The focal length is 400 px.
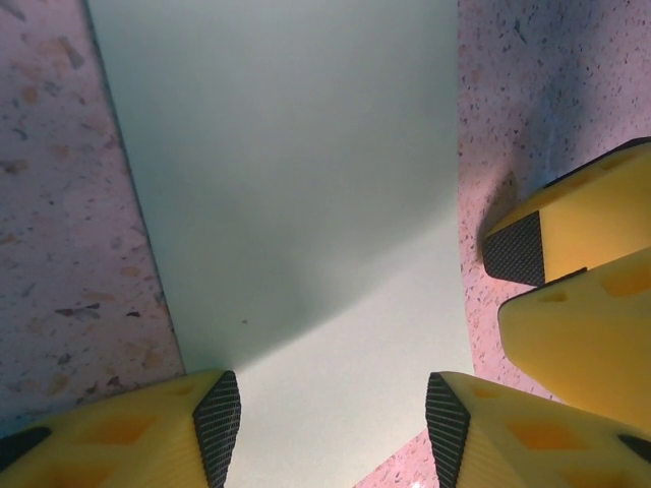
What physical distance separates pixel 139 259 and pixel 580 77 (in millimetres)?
184

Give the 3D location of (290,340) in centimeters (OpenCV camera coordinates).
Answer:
(-0.9, 2.5, 10.2)

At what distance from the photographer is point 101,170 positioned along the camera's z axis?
0.226 ft

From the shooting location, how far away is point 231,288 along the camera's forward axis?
89mm

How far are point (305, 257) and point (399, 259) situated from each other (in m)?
0.035

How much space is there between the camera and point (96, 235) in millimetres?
70

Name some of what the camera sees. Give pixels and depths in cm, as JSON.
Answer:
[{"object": "paper", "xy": [305, 203], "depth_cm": 9.6}]

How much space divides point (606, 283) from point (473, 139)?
65 millimetres

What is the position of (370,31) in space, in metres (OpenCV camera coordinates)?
(0.011, -0.052, 0.096)

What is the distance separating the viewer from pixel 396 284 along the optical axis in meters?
0.122

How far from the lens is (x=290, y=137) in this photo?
0.090 m

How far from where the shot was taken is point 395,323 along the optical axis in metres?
0.126

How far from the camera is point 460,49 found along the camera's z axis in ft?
0.383

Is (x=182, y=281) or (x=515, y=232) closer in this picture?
(x=182, y=281)

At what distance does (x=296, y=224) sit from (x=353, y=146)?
2.5 cm

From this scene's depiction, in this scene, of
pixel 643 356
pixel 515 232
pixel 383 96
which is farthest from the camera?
pixel 515 232

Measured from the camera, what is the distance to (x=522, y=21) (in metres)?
0.132

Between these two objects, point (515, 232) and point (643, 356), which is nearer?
point (643, 356)
